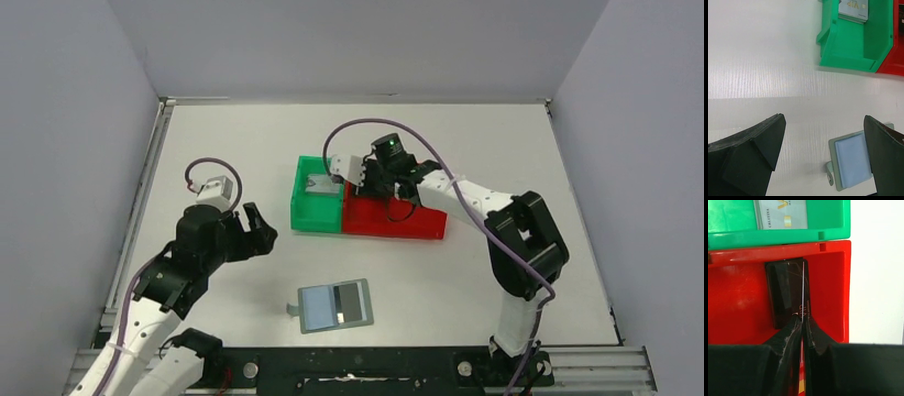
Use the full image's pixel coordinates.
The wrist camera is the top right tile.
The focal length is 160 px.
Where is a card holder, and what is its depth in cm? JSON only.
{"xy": [851, 161], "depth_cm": 32.3}
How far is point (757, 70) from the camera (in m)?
0.27
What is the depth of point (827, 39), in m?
0.25
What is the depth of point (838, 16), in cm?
32.1
